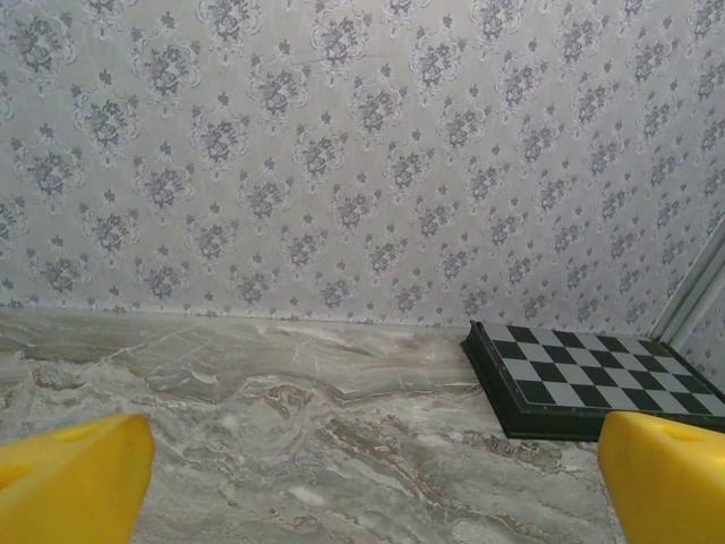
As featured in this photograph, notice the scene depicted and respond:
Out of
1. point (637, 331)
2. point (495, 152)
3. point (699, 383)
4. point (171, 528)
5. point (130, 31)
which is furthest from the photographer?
point (637, 331)

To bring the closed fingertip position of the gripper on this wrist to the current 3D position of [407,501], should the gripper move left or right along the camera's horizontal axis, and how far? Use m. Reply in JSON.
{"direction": "right", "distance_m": 0.036}

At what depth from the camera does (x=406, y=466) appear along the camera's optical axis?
45.3 centimetres

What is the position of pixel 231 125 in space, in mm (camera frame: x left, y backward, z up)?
(156, -507, 169)

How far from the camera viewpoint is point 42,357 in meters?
0.471

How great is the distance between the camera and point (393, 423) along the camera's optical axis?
0.502 metres

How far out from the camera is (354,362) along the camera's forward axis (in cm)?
57.9

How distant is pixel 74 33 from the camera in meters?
0.432

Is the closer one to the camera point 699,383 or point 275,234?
point 275,234

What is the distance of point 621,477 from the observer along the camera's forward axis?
0.087 meters

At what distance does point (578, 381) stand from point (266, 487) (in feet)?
1.356

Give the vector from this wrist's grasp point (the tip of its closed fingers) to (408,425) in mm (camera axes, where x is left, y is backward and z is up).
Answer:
(-44, -410, -138)

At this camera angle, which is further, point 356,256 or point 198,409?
point 356,256

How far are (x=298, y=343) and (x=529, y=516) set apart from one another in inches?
12.91

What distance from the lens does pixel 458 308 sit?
2.371 ft

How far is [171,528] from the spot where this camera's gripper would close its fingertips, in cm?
34.7

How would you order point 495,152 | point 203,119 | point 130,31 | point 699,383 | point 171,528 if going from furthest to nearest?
point 699,383 → point 495,152 → point 203,119 → point 130,31 → point 171,528

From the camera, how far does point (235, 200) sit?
551 millimetres

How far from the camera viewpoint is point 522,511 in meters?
0.437

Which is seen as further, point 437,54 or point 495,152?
point 495,152

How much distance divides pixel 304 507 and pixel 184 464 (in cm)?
11.6

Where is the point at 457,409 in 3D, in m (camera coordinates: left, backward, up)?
(-0.109, -0.543, -0.168)

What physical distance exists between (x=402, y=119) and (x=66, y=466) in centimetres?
53.5

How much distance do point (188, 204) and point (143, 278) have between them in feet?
0.395

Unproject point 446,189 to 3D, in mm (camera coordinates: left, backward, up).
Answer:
(-108, -611, 114)

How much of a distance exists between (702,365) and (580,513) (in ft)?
1.762

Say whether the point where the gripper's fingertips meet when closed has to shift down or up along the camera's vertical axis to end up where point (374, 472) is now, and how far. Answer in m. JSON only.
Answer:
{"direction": "down", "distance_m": 0.163}
